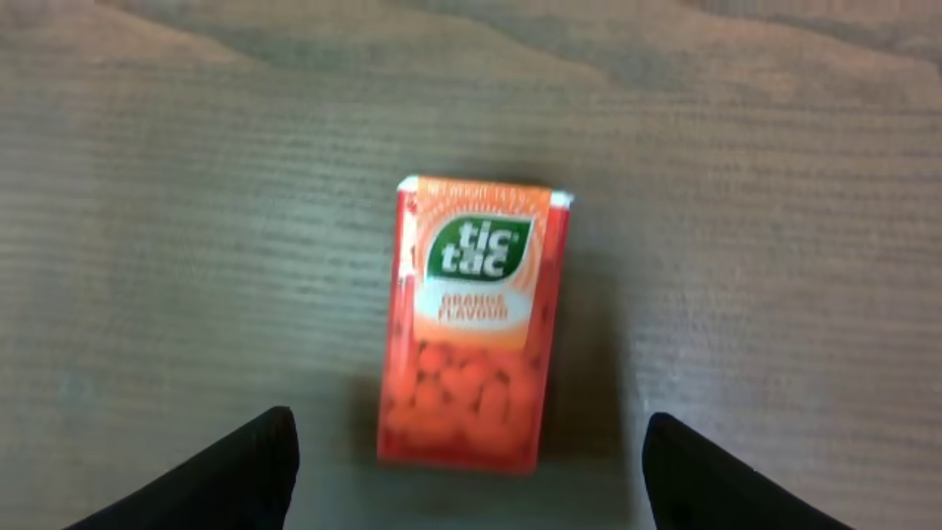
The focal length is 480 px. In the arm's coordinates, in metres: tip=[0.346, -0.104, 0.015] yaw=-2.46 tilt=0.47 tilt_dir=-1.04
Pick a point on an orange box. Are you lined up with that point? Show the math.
Orange box: at (474, 331)
Going straight down, the gripper lands at: (461, 428)
Gap right in the picture ≈ 0.003 m
Gap up in the picture ≈ 0.021 m
Picture right, in the arm's axes = (cos(yaw), sin(yaw)) = (cos(-2.46), sin(-2.46)) = (-0.777, -0.630)
Picture up, in the arm's axes = (-sin(yaw), cos(yaw)) = (0.630, -0.777)
Move = gap right × picture right + gap up × picture up = 0.003 × (-0.777, -0.630) + 0.021 × (0.630, -0.777) = (0.011, -0.018) m
Goal = tip + move = (0.346, -0.104) + (0.011, -0.018) = (0.357, -0.122) m
Distance to move = √(0.011² + (-0.018)²) = 0.021 m
Lined up (within 0.02 m)? 0.021 ≥ 0.02, so no
